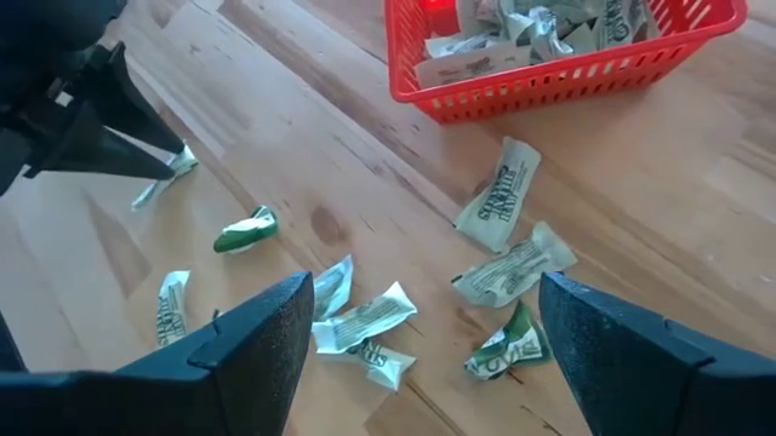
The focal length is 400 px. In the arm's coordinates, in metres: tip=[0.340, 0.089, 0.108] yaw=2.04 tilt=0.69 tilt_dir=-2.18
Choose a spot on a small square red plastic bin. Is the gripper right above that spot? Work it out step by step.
Small square red plastic bin: pixel (626, 67)
Where the gripper would land: (492, 299)
Error right in the picture ≈ 0.073 m
Error up in the picture ≈ 0.109 m
Picture right, in the arm's axes = (cos(yaw), sin(yaw)) = (cos(2.04), sin(2.04)) = (-0.452, 0.892)
Picture up, in the arm's axes = (-sin(yaw), cos(yaw)) = (-0.892, -0.452)
Move = error right * picture right + error up * picture up = 0.073 * (-0.452, 0.892) + 0.109 * (-0.892, -0.452) = (-0.130, 0.016) m
Goal = tip + move = (0.340, 0.089) + (-0.130, 0.016) = (0.210, 0.105) m
Length of the move = sqrt((-0.130)^2 + 0.016^2) = 0.131 m
Lined up (within 0.02 m)? 0.131 >= 0.02, so no
